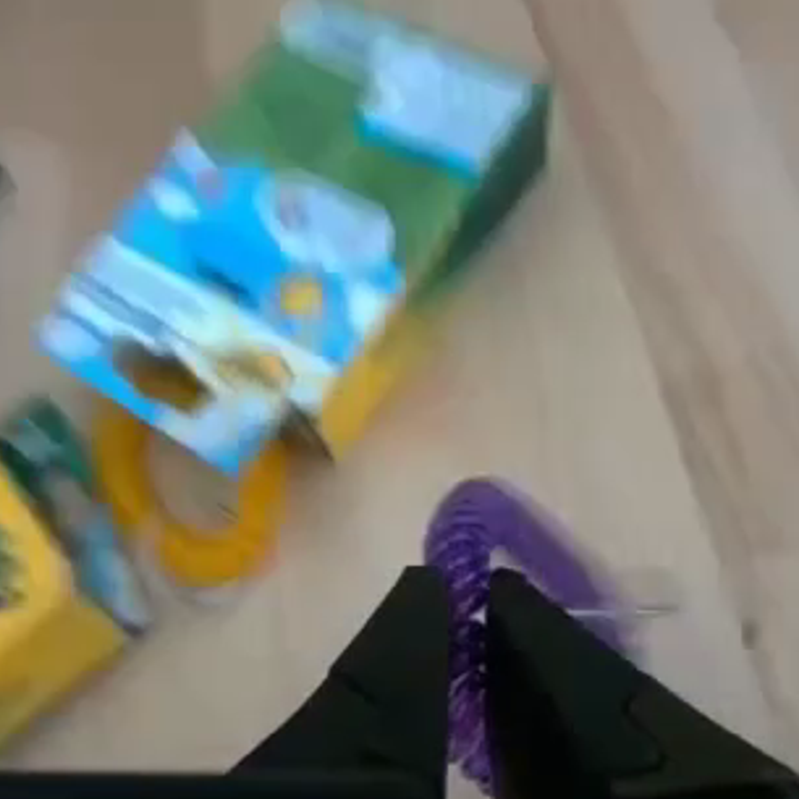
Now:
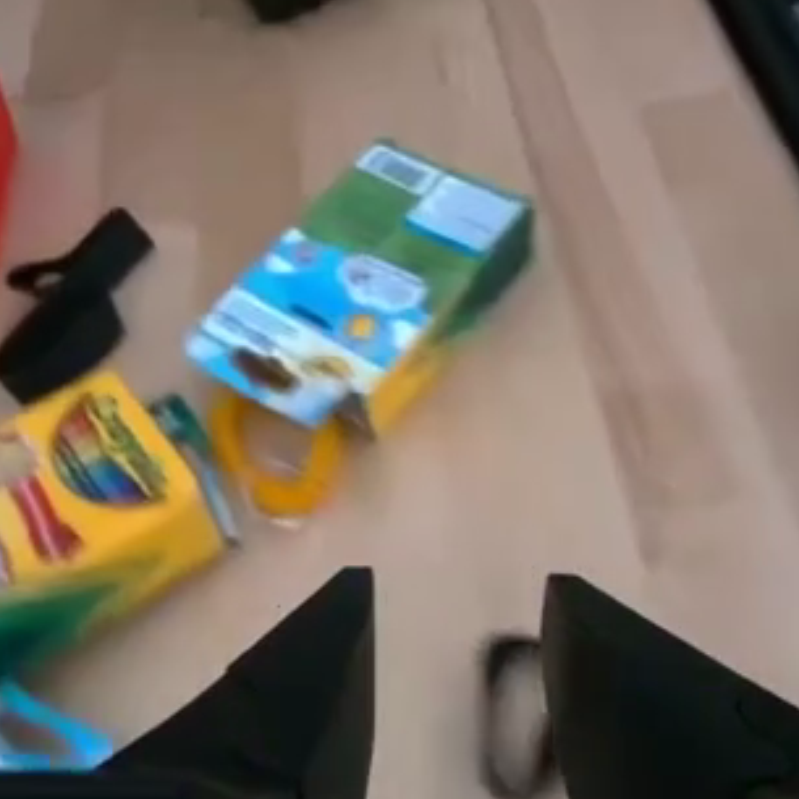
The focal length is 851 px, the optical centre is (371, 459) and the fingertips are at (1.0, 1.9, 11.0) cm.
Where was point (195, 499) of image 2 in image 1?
[66, 591]
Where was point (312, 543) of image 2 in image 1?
[251, 616]
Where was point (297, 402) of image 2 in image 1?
[209, 429]
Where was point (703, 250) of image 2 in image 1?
[791, 136]
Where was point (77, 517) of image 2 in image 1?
out of view
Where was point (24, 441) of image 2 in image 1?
out of view
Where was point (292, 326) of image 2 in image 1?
[197, 300]
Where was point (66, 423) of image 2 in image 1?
out of view
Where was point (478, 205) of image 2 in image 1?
[465, 101]
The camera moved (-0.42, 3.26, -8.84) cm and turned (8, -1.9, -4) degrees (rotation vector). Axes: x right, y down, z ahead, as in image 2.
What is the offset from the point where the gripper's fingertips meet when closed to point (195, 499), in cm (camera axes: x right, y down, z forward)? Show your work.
Same point in image 1: (66, 591)
Lens distortion: small
Without the rotation = (66, 591) rotated by (-8, 1.9, 4) degrees = (76, 692)
Parallax in y = 692 - 499 = 193 px
Pixels from centre = 692 - 459 = 233 px
Depth = (focal length * move down - pixels from centre * move ahead) / parallax = (851 * 3.26 - 233 * (-8.84)) / 193 = (2774.26 - (-2059.72)) / 193 = 4833.98 / 193 = 25.0 cm
Right of the camera = (x - centre x) * depth / focal length = (195 - 371) * 25.0 / 851 = -5.2 cm
Down from the camera = (y - centre y) * depth / focal length = (499 - 459) * 25.0 / 851 = 1.2 cm
From the fingertips = (right, down, depth) - fingertips = (-5.2, 1.2, 25.0) - (1.0, 1.9, 11.0) = (-6.2, -0.7, 14.0) cm
Between the fingers? no
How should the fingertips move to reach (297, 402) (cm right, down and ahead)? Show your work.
Same point in image 1: (209, 429)
Lens distortion: small
Without the rotation = (209, 429) rotated by (-8, 1.9, 4) degrees = (236, 538)
Parallax in y = 538 - 402 = 136 px
Pixels from centre = 538 - 459 = 79 px
Depth = (focal length * move down - pixels from centre * move ahead) / parallax = (851 * 3.26 - 79 * (-8.84)) / 136 = (2774.26 - (-698.36)) / 136 = 3472.62 / 136 = 25.5 cm
Right of the camera = (x - centre x) * depth / focal length = (297 - 371) * 25.5 / 851 = -2.2 cm
Down from the camera = (y - centre y) * depth / focal length = (402 - 459) * 25.5 / 851 = -1.7 cm
From the fingertips = (right, down, depth) - fingertips = (-2.2, -1.7, 25.5) - (1.0, 1.9, 11.0) = (-3.2, -3.6, 14.5) cm
Between the fingers? no
